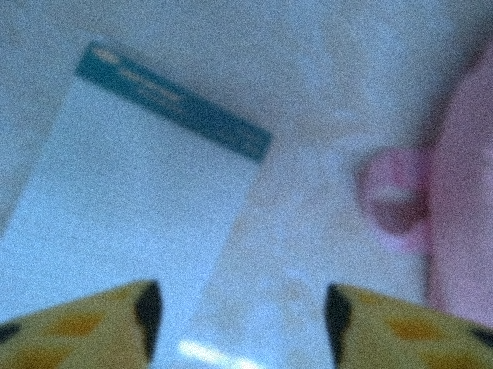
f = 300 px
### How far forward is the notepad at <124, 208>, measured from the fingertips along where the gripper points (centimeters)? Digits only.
6.0

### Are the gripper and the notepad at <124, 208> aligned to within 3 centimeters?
no

